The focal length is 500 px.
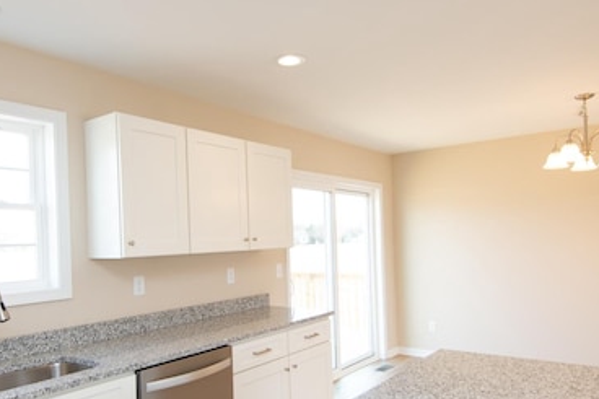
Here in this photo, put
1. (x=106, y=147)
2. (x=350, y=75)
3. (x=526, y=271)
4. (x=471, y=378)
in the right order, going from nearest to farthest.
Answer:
(x=471, y=378), (x=106, y=147), (x=350, y=75), (x=526, y=271)

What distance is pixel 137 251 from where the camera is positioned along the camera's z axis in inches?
102

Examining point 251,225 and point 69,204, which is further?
point 251,225

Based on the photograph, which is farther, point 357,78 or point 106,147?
point 357,78

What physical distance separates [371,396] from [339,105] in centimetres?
254

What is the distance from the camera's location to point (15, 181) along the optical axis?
2.53m

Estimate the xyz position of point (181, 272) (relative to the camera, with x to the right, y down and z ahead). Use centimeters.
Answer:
(-78, 49, 322)

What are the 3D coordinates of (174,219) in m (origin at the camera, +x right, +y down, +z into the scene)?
(-0.72, 0.12, 2.83)

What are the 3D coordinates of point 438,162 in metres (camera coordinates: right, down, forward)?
(1.55, -0.40, 5.72)

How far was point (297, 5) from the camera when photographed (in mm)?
2213

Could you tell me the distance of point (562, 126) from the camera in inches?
191

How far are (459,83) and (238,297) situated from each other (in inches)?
84.1

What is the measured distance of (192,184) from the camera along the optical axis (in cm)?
296

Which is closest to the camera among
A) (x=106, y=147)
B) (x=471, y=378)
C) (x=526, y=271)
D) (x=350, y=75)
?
(x=471, y=378)

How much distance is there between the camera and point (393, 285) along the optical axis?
5.87 metres

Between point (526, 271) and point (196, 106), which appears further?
point (526, 271)

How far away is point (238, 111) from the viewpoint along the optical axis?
385cm

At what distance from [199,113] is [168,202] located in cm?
95

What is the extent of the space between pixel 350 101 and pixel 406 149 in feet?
7.18

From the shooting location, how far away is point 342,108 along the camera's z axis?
12.7 ft

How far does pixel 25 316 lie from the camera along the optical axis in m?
2.36

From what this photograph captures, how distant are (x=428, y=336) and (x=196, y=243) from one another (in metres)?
3.68

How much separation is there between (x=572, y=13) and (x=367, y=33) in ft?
3.03
